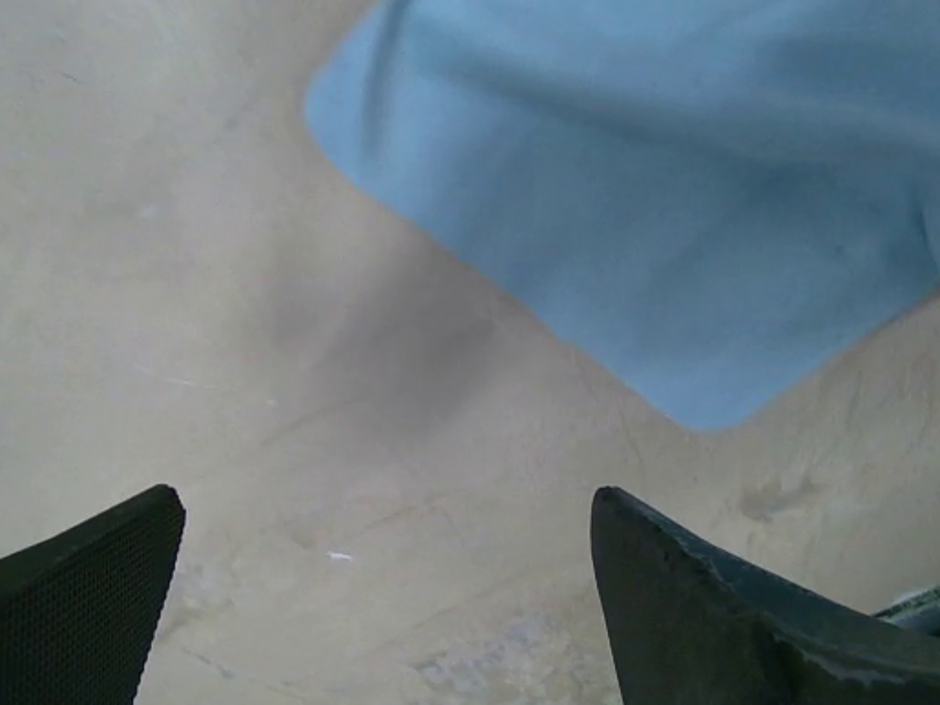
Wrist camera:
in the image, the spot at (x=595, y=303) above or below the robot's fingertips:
above
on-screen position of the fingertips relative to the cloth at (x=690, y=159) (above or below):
below
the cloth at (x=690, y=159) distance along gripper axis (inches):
2.2
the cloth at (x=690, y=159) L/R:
right
